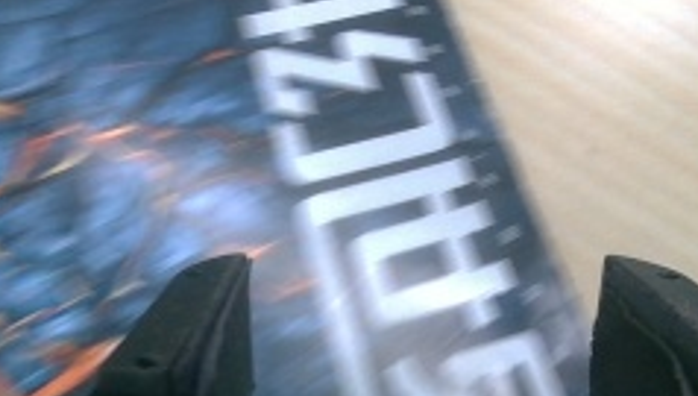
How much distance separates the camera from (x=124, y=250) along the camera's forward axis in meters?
0.142

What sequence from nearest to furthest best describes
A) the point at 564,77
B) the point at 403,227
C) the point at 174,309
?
the point at 174,309 < the point at 403,227 < the point at 564,77

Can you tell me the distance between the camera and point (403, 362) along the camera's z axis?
0.141 meters

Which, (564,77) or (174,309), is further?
(564,77)

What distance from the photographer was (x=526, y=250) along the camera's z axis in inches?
6.08

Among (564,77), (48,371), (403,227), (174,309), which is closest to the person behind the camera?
(174,309)

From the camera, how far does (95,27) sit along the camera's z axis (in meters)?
0.170

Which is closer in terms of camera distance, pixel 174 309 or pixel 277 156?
pixel 174 309

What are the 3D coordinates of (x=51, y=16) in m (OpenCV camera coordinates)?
(-0.077, -0.046, 0.170)

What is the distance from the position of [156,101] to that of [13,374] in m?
0.072

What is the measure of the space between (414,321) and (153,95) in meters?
0.086

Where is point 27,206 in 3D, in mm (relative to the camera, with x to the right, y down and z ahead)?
(-73, 2, 146)

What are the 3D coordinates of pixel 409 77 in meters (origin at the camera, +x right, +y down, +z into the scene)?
(0.016, -0.032, 0.176)

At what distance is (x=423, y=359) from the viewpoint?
0.142 m

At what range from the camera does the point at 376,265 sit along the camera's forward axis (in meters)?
0.151

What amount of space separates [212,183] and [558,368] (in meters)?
0.092

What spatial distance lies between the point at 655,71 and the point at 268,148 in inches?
4.36

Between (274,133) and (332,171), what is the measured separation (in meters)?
0.018

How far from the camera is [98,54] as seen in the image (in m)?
0.166

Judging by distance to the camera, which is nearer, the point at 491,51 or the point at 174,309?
the point at 174,309

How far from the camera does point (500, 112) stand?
0.173 m

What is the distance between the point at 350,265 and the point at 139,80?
71 millimetres

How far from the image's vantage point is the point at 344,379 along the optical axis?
0.453ft
